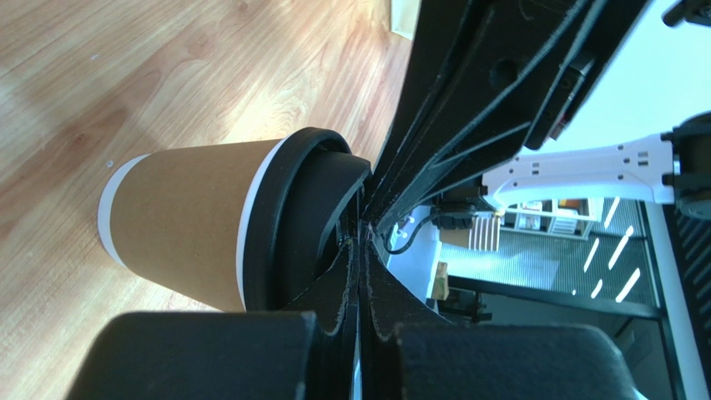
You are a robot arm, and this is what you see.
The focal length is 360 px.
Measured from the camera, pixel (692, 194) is thirteen inches away.
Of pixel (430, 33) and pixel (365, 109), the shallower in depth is pixel (430, 33).
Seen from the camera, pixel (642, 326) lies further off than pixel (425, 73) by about one hundred thirty-eight inches.
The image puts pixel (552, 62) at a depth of five inches.
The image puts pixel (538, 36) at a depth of four inches.
